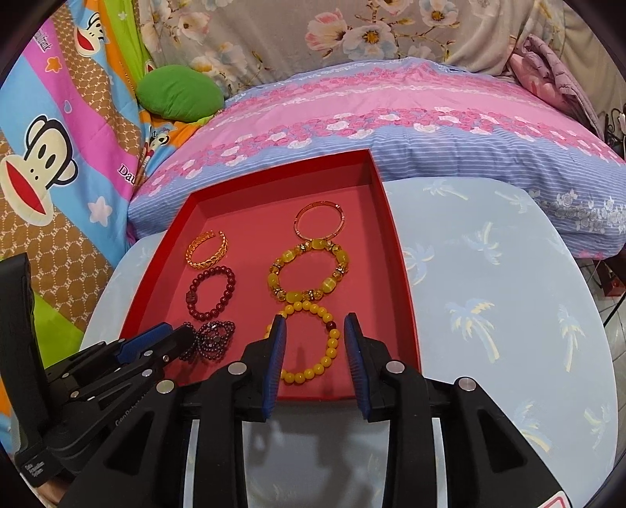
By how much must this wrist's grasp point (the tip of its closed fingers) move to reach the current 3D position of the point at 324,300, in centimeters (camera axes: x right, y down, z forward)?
(0.7, -0.6, 6.6)

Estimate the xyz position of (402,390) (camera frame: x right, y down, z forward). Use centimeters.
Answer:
(2.8, 4.1, 6.7)

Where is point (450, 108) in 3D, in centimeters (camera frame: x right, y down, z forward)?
(26.1, -29.7, 34.0)

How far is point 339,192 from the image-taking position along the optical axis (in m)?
0.281

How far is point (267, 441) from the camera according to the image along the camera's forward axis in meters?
0.132

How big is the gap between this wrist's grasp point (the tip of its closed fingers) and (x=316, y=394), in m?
0.055

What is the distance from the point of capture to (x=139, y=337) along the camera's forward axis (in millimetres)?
146

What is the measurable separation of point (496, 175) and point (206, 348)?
0.408m

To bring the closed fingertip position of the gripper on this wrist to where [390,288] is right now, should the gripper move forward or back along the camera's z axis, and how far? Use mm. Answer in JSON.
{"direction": "forward", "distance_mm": 55}

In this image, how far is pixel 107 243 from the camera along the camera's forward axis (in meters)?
0.333

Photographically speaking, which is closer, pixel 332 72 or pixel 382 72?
pixel 382 72

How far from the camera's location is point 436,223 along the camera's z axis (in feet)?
0.705

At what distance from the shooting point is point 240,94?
817 mm

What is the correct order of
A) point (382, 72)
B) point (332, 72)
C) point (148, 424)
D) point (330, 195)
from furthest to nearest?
1. point (332, 72)
2. point (382, 72)
3. point (330, 195)
4. point (148, 424)

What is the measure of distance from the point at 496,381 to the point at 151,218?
55.1cm

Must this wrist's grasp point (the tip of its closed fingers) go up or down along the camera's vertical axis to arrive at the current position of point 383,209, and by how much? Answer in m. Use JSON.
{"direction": "up", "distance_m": 0.081}

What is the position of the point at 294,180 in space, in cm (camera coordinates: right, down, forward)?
(-2.3, -9.9, 27.8)

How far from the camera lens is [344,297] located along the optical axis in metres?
0.192

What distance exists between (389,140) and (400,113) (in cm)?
12.8

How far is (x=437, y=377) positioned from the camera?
0.436 ft

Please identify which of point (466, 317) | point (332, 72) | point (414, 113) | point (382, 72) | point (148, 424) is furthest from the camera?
point (332, 72)

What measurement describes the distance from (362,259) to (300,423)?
14.3cm

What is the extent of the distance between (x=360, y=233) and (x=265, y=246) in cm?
10.0

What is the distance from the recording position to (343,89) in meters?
0.537

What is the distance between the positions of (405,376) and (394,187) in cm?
23.9

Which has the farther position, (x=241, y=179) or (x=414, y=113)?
(x=414, y=113)

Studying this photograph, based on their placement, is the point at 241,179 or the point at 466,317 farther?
the point at 241,179
